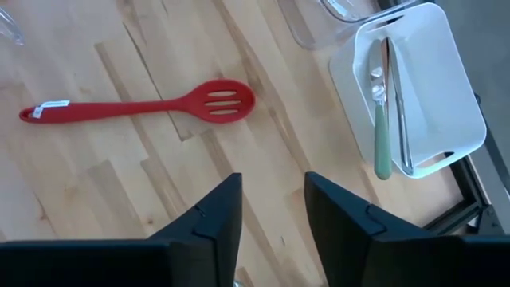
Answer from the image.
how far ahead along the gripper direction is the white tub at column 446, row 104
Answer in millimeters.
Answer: Looks like 262 millimeters.
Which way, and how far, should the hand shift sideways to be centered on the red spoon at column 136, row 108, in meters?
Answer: Looks like 0.153 meters to the left.
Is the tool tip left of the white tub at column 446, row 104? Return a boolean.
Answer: True
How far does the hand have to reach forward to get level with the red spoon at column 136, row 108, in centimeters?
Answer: 21.0 centimeters along the approach axis.
